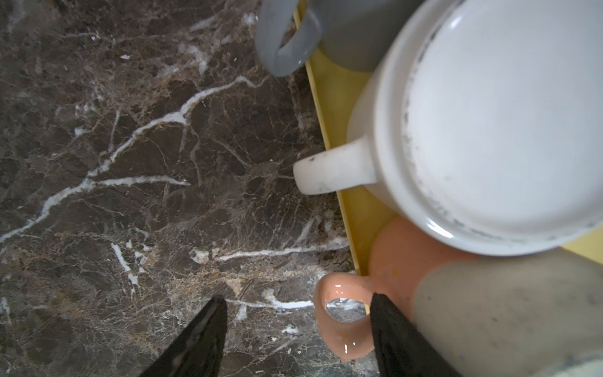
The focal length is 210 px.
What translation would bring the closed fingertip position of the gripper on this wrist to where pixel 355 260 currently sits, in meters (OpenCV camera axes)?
(0.038, -0.007, 0.044)

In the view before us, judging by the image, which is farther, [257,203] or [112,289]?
[112,289]

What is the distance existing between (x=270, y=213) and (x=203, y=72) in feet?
0.347

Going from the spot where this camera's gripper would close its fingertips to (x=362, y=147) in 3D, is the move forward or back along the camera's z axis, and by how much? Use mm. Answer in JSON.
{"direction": "back", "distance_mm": 21}

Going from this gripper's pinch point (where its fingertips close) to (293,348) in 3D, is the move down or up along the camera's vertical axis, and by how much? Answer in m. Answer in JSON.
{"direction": "down", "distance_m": 0.071}

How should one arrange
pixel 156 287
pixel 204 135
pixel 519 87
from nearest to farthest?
pixel 519 87 < pixel 204 135 < pixel 156 287

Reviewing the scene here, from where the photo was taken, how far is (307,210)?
154 mm

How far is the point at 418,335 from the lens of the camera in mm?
68

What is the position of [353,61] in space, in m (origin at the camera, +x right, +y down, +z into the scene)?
(0.031, -0.067, 0.119)

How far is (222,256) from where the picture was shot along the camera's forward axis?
16.8cm

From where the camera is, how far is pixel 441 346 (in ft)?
0.216

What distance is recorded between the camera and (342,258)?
155 millimetres

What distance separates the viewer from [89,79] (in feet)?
0.532

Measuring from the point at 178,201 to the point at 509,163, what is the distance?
0.189 metres

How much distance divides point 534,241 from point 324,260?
0.374 ft

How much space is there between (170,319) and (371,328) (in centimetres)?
17.7

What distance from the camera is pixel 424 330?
7.2 cm

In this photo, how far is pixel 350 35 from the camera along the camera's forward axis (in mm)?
96

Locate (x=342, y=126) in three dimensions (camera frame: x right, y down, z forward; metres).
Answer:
(0.028, -0.038, 0.138)

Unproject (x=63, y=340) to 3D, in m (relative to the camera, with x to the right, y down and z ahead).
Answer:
(-0.229, 0.137, 0.204)

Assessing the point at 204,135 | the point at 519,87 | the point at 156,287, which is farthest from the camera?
the point at 156,287

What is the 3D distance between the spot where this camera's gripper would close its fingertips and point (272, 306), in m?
0.086

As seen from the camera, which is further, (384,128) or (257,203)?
(257,203)

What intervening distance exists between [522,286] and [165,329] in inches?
9.44

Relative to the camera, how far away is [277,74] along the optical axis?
0.113 metres

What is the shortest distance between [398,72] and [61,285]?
30.4 centimetres

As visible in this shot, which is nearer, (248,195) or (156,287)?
(248,195)
